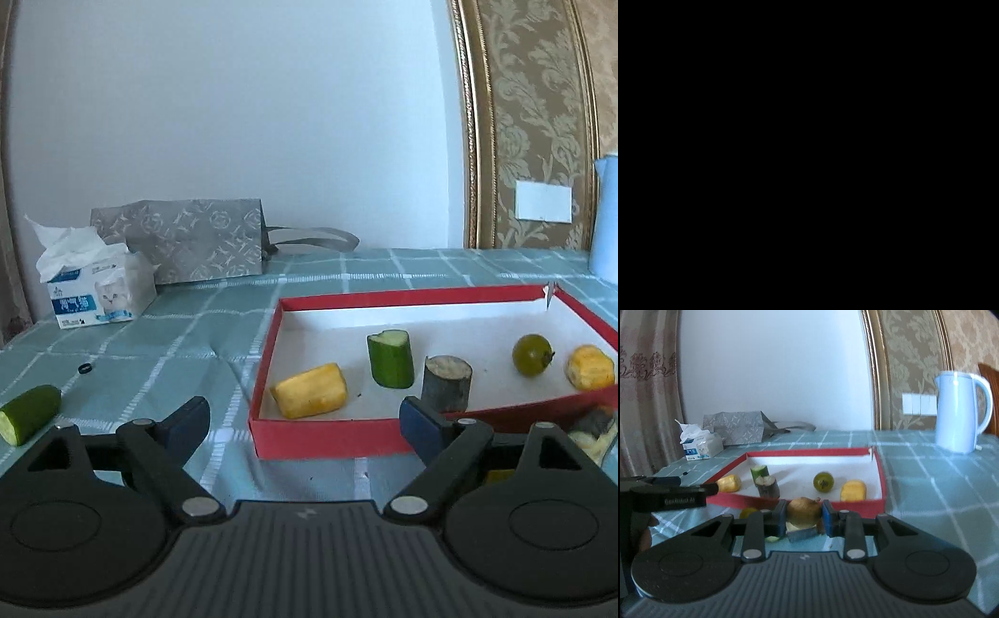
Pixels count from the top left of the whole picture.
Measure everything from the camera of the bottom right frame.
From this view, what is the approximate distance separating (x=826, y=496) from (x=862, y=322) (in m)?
0.73

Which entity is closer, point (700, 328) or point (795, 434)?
point (795, 434)

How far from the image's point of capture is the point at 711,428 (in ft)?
2.06

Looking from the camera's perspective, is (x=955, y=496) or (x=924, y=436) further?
(x=924, y=436)

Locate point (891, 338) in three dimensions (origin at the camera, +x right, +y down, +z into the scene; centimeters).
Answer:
(36.4, -51.2, 54.2)

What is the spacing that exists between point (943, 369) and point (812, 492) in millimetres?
784

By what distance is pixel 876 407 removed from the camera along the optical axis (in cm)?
66.9

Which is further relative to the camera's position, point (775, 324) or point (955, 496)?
point (775, 324)

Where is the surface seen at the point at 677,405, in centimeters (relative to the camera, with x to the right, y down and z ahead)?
(-92.4, -40.5, 98.4)

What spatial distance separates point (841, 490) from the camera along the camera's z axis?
26.0cm

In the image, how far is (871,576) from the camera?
0.04 metres

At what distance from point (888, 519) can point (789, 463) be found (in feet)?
1.15

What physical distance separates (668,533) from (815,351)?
0.87m

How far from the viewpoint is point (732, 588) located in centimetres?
3.8

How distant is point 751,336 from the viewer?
75.8 centimetres

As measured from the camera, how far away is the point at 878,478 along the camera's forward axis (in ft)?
0.96

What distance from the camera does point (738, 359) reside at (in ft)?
2.71
